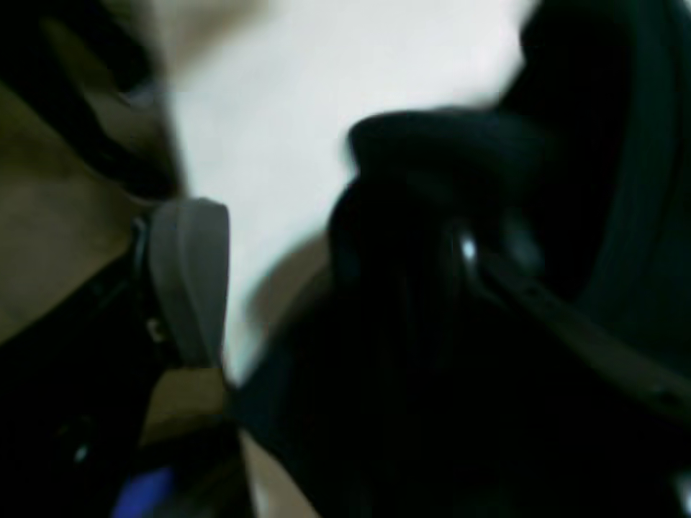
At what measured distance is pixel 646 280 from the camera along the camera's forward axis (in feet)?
0.53

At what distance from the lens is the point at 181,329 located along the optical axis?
0.08 meters

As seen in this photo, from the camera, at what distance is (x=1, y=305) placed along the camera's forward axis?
0.92m

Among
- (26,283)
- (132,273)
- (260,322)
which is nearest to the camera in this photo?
(132,273)

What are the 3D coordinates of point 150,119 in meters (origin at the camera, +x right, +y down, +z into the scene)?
(-0.500, -0.357, 0.974)

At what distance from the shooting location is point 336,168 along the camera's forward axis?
192mm

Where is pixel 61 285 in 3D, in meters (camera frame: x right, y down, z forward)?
(-0.705, 0.067, 0.924)

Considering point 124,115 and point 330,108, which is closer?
point 330,108

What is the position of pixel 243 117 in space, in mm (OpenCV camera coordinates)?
(-53, -73, 201)

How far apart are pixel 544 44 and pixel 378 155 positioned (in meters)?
0.10

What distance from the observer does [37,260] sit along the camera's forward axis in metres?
0.94

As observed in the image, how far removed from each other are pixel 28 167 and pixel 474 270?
1.30 meters

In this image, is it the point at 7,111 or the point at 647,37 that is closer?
the point at 647,37

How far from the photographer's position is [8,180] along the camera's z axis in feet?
3.25

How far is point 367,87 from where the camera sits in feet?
0.66

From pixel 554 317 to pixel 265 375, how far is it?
0.359 feet

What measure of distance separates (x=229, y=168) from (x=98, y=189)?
0.98 metres

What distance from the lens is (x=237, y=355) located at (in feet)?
0.56

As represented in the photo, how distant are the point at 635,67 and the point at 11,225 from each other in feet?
4.17

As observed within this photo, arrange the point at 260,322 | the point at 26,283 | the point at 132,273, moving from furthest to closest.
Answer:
the point at 26,283 > the point at 260,322 > the point at 132,273

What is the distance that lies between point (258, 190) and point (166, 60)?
0.313 ft

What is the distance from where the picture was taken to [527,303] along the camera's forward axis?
7.3 cm
